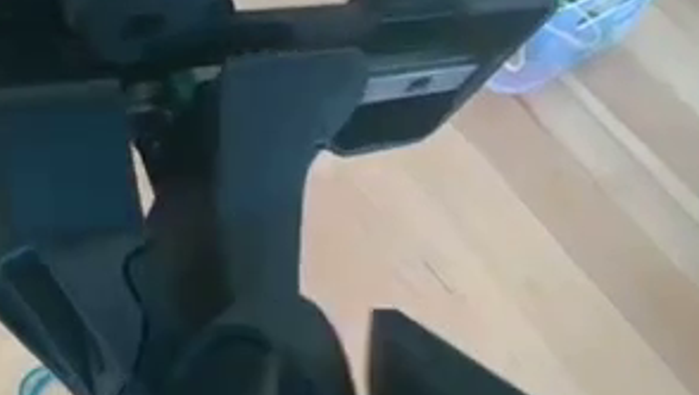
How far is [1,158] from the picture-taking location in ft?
0.349

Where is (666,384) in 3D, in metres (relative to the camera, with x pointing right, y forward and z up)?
(0.163, 0.425, -0.098)

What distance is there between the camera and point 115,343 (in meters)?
0.114

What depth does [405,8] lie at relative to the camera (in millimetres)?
150

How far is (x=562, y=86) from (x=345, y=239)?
0.189 m

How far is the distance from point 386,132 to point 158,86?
75mm

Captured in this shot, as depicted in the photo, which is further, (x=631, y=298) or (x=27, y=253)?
(x=631, y=298)

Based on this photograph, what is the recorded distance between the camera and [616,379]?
42.3 cm

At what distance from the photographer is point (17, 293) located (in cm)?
12.1

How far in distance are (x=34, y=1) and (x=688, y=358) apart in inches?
16.02

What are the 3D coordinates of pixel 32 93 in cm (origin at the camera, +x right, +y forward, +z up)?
(-4.5, 10.4, 1.5)

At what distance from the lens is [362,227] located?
0.458m

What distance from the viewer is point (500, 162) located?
0.495 meters

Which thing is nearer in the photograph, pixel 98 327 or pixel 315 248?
pixel 98 327

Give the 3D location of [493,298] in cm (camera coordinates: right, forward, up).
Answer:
(7.7, 44.1, -5.6)

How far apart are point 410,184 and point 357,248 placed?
0.057 meters

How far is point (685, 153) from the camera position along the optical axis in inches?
20.24

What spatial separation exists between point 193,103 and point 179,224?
0.069ft

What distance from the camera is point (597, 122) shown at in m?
0.521

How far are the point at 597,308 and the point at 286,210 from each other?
0.357m

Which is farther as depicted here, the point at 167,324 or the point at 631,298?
the point at 631,298
